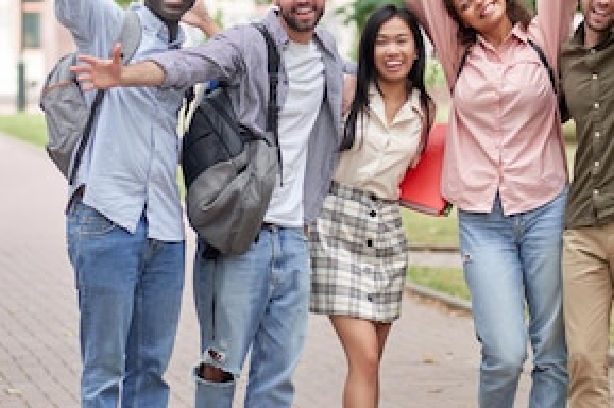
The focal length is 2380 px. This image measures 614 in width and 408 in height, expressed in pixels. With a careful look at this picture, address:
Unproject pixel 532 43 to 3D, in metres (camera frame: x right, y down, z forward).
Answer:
(0.78, -0.55, 8.20)

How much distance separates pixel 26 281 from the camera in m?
17.2

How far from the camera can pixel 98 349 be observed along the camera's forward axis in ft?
25.4

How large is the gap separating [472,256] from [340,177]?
0.52 m

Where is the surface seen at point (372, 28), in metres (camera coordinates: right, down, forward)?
(0.22, -0.60, 8.07)

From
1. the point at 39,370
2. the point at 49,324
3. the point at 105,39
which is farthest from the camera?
the point at 49,324

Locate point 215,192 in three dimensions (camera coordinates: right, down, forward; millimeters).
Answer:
(-295, -38, 7709)

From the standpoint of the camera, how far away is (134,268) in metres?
7.72

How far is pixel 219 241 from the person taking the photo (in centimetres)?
771

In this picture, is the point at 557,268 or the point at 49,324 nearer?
the point at 557,268

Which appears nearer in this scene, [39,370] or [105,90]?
[105,90]

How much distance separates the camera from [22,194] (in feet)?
90.7

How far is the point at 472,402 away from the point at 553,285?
3.22m

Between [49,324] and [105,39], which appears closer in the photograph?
[105,39]

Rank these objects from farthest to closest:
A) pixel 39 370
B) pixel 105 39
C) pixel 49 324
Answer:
pixel 49 324 → pixel 39 370 → pixel 105 39

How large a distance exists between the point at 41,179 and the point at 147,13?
899 inches

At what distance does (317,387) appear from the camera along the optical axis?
459 inches

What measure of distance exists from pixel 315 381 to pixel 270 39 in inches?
169

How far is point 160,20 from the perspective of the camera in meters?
7.85

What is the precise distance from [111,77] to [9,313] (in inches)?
311

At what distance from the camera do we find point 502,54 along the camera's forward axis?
26.7 feet

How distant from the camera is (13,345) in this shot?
13.3 metres

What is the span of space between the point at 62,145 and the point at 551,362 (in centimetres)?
181
